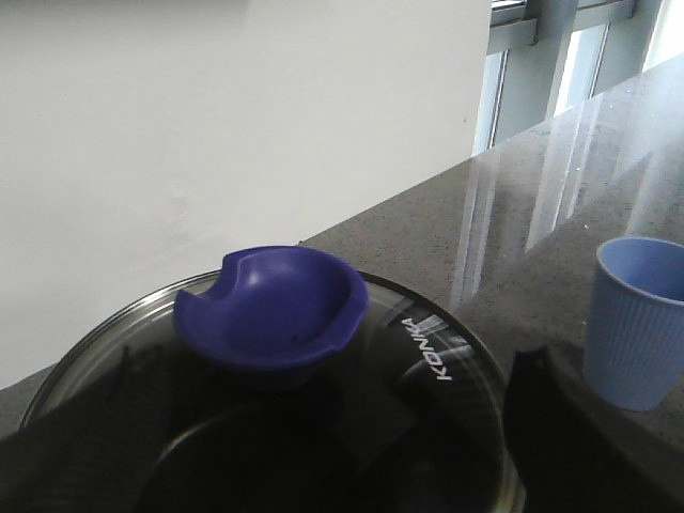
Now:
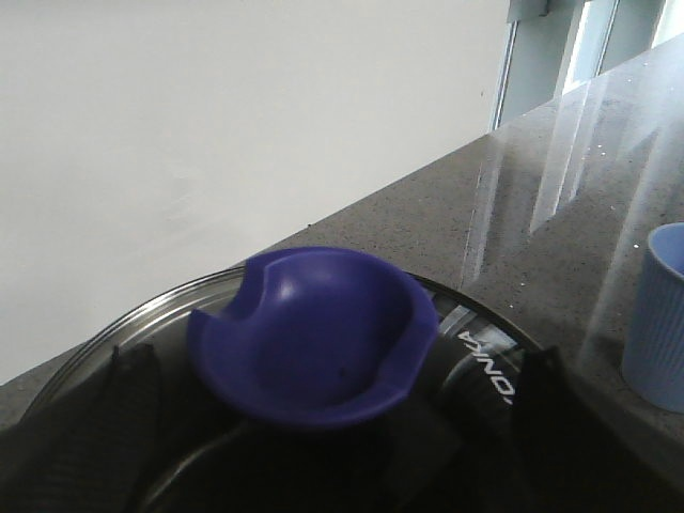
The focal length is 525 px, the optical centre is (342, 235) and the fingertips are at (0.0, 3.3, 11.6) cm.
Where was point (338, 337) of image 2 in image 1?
[292, 313]
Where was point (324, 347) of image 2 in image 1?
[280, 321]
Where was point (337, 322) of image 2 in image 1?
[293, 303]
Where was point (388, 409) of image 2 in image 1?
[322, 358]
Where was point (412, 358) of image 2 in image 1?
[346, 326]
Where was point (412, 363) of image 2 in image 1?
[346, 329]
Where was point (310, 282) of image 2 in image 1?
[275, 273]
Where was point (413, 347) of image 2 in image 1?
[348, 319]
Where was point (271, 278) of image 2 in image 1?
[243, 269]
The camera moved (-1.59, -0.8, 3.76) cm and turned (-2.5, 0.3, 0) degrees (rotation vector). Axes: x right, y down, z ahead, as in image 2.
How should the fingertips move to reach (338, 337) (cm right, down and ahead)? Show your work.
Match in image 1: (292, 313)
Lens distortion: small
Corrected for the turn = (292, 313) rotated by (2.5, -0.3, 0) degrees = (290, 290)
Parallax in x = 290 − 338 = -48 px
Pixels from centre = 290 − 342 = -52 px
Depth = (focal length × move right − pixels from centre × move ahead) ÷ parallax = (525 × (-1.59) − (-52) × 3.76) ÷ (-48) = (-834.75 − (-195.52)) ÷ (-48) = -639.23 ÷ (-48) = 13.3 cm
Right of the camera = (x − centre x) × depth ÷ focal length = (338 − 342) × 13.3 ÷ 525 = -0.1 cm
Down from the camera = (y − centre y) × depth ÷ focal length = (337 − 235) × 13.3 ÷ 525 = 2.6 cm
From the fingertips = (right, down, depth) − fingertips = (-0.1, 2.6, 13.3) − (0.0, 3.3, 11.6) = (-0.1, -0.7, 1.7) cm
If I closed now, would that point be between the fingertips? no
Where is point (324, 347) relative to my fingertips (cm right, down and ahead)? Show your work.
Match in image 1: (280, 321)
Lens distortion: small
Corrected for the turn = (280, 321) rotated by (2.5, -0.3, 0) degrees = (278, 298)
Parallax in y = 298 − 347 = -49 px
Pixels from centre = 298 − 235 = 63 px
Depth = (focal length × move down − pixels from centre × move ahead) ÷ parallax = (525 × (-0.8) − 63 × 3.76) ÷ (-49) = (-420 − 236.88) ÷ (-49) = -656.88 ÷ (-49) = 13.4 cm
Right of the camera = (x − centre x) × depth ÷ focal length = (324 − 342) × 13.4 ÷ 525 = -0.5 cm
Down from the camera = (y − centre y) × depth ÷ focal length = (347 − 235) × 13.4 ÷ 525 = 2.9 cm
From the fingertips = (right, down, depth) − fingertips = (-0.5, 2.9, 13.4) − (0.0, 3.3, 11.6) = (-0.5, -0.4, 1.8) cm
If I closed now, would that point be between the fingertips? no
